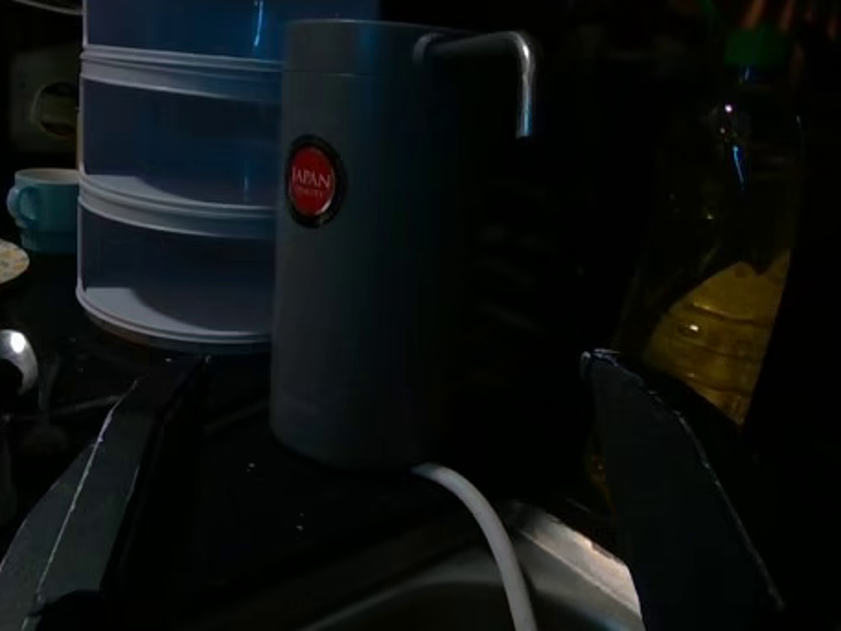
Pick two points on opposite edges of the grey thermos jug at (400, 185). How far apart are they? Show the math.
Real span ≈ 23.3 cm
Opposite edges: (378, 470), (413, 27)
Span in pixels = √((413 − 378)² + (470 − 27)²) = 444 px
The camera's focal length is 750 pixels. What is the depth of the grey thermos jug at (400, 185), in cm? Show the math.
Distance from the camera = focal length × real span ÷ span in pixels = 750 × 23.3 ÷ 444 = 39.4 cm
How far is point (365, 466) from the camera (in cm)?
41.0
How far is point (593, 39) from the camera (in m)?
0.469
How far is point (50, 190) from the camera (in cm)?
70.0
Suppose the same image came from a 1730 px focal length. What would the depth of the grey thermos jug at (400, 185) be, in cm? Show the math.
Distance from the camera = focal length × real span ÷ span in pixels = 1730 × 23.3 ÷ 444 = 90.8 cm
